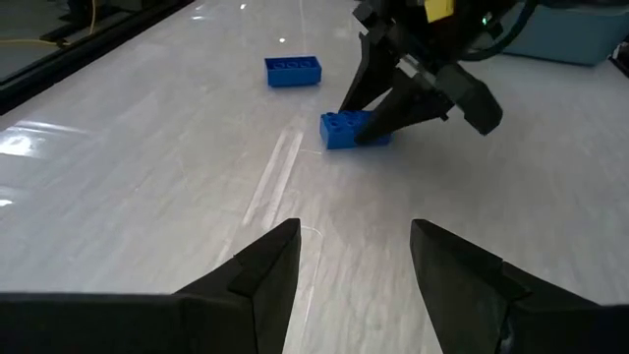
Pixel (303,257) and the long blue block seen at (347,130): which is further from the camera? the long blue block seen at (347,130)
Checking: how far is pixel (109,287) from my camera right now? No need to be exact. around 20 cm
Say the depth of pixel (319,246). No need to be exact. around 23 cm
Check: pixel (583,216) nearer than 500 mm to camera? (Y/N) Y
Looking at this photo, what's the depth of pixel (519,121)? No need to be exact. around 36 cm
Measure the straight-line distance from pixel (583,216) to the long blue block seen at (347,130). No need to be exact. around 21 cm
